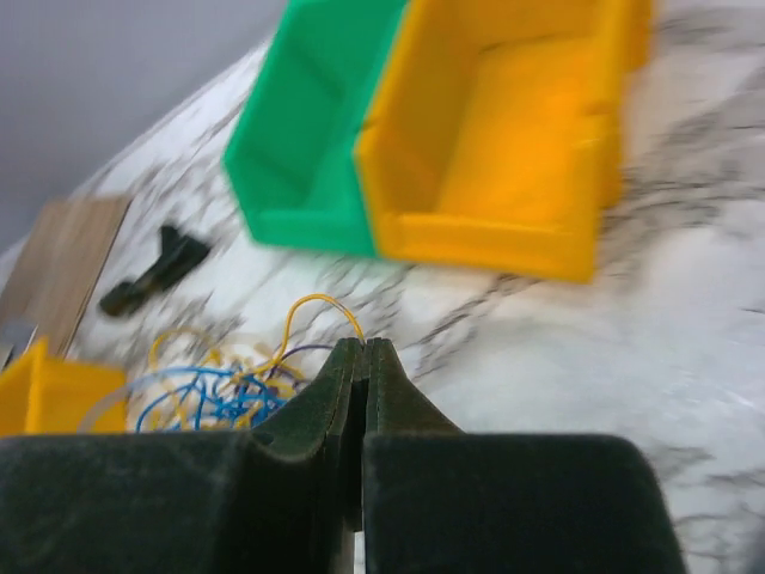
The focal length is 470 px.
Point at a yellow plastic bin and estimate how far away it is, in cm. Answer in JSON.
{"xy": [487, 154], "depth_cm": 30.0}
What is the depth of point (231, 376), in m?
0.355
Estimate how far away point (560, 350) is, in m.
0.238
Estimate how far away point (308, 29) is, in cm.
34.5
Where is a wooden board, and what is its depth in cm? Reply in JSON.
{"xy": [51, 281], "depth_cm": 55.9}
